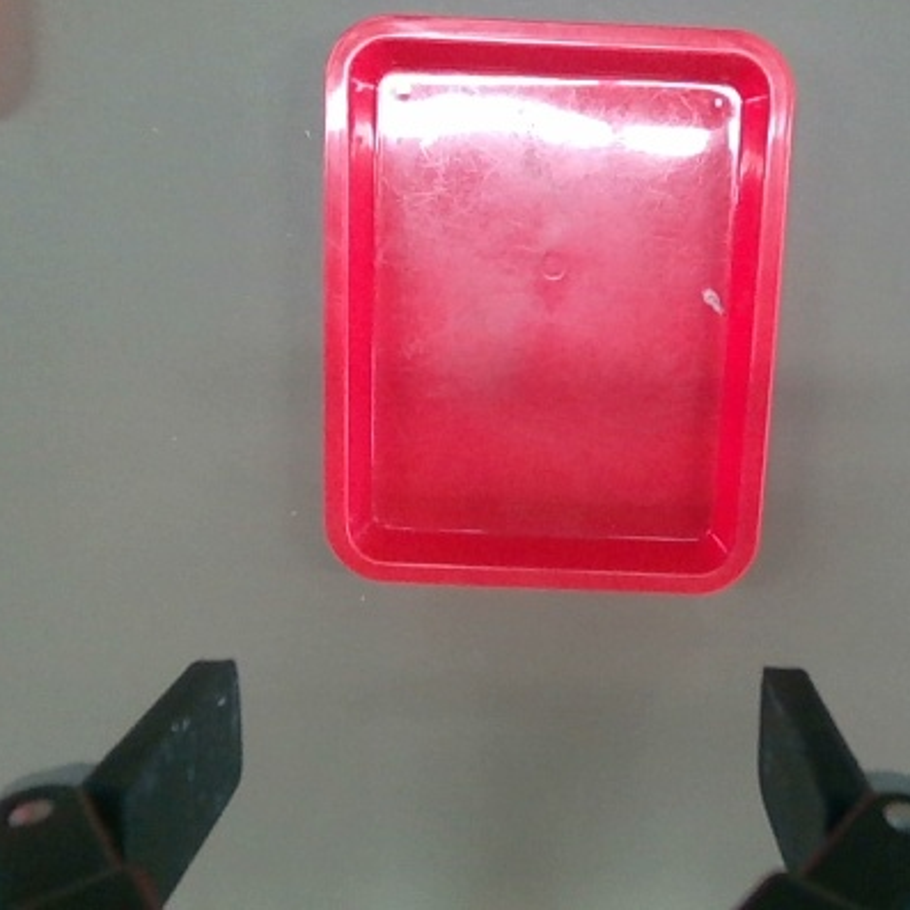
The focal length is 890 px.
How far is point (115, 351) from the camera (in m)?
0.552
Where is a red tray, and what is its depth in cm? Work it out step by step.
Location: (558, 193)
Opposite edges: (541, 584), (562, 25)
Size in the image = sqrt((562 - 541)^2 + (584 - 25)^2) = 559 px
Actual size ≈ 32.8 cm
Depth = focal length * actual size / size in the image = 890 * 32.8 / 559 = 52.2 cm
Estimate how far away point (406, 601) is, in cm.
57.8
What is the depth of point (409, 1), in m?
0.518
